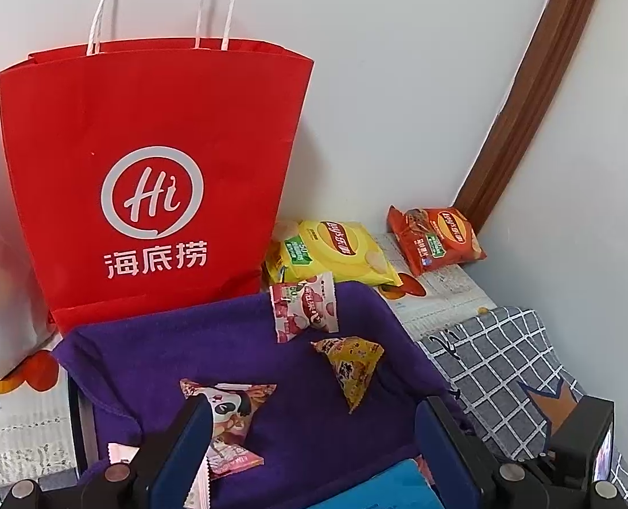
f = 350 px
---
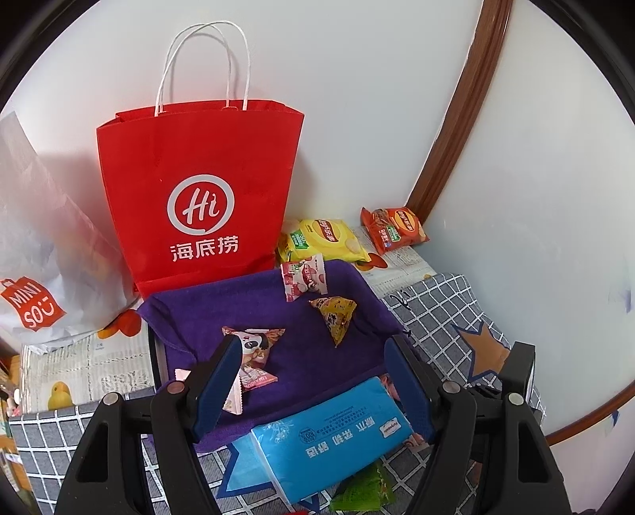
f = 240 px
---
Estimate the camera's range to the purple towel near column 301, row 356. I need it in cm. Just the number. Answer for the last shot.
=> 31.6
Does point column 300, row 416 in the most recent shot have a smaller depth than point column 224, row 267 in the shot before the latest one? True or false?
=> True
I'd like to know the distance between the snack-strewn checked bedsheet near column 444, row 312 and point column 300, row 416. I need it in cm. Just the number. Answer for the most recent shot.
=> 36.6
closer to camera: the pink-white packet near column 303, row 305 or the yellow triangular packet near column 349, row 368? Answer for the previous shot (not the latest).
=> yellow triangular packet
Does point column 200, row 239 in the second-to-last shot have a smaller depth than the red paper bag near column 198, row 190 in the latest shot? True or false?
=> False
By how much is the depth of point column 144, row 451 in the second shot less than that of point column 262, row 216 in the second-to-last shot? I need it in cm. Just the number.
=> 15.0
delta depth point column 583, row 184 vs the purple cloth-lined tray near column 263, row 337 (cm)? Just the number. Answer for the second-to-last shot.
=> 11.2
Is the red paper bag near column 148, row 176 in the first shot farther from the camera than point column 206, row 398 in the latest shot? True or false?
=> True
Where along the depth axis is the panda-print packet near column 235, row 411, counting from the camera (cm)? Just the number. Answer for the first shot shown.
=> 23.1
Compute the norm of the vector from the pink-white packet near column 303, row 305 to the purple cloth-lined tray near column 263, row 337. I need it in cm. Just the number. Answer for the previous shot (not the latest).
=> 5.4
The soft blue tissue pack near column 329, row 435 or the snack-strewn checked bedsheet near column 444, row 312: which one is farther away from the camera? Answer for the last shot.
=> snack-strewn checked bedsheet
